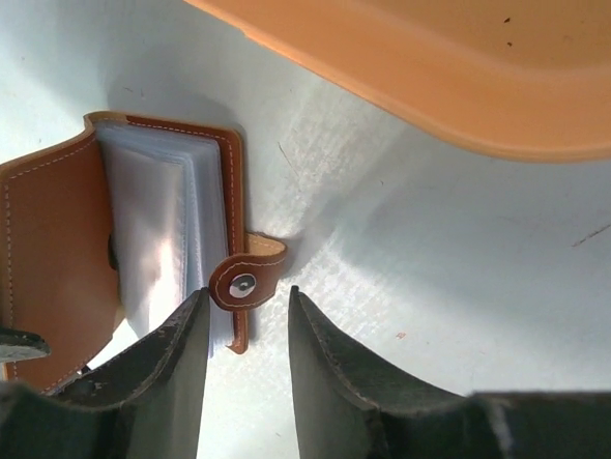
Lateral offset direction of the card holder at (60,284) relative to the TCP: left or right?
left
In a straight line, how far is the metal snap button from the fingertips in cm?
0.6
